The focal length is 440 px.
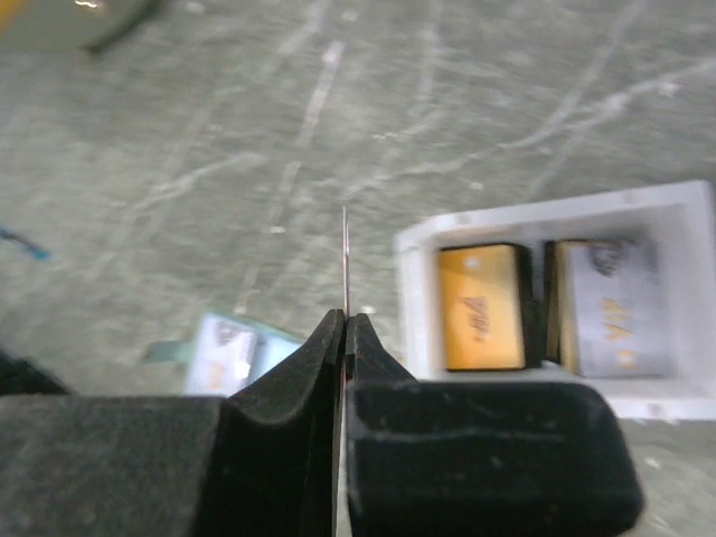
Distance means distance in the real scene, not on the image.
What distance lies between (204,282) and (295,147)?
15.7 cm

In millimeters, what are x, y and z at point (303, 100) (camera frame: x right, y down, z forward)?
(-57, -150, 399)

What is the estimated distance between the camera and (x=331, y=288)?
37.7 cm

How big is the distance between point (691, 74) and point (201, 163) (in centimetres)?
41.0

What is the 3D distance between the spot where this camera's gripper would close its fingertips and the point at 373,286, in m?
0.21

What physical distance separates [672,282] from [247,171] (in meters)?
0.35

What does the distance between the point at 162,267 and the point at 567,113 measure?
393 mm

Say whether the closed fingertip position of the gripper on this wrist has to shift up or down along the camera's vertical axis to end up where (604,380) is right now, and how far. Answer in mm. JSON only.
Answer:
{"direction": "down", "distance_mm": 56}

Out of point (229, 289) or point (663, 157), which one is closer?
point (663, 157)

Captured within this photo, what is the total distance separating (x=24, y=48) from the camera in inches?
17.55

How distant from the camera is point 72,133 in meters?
0.51

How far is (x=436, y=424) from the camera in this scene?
32 millimetres

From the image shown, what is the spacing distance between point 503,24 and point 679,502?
360 mm

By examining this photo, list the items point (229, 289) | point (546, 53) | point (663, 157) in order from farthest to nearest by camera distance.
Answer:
point (229, 289) > point (546, 53) > point (663, 157)

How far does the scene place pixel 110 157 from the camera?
1.583ft

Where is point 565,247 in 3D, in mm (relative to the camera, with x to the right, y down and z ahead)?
(135, -12, 298)

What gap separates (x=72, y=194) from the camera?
19.70 inches

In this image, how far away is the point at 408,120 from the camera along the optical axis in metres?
0.36

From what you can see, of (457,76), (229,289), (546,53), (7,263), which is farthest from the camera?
(7,263)

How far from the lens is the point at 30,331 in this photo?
512 millimetres

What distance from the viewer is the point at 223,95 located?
0.43m

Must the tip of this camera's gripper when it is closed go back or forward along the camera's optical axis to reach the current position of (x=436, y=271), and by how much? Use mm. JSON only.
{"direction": "forward", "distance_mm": 174}

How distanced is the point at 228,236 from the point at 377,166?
159 millimetres

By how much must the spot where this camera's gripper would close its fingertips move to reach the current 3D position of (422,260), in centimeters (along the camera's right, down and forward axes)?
(4.2, -2.0, 15.8)

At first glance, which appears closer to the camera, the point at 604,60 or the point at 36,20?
the point at 604,60

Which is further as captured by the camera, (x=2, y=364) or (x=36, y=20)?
(x=2, y=364)

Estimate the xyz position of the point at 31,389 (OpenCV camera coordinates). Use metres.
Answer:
(-0.372, 0.139, 0.484)
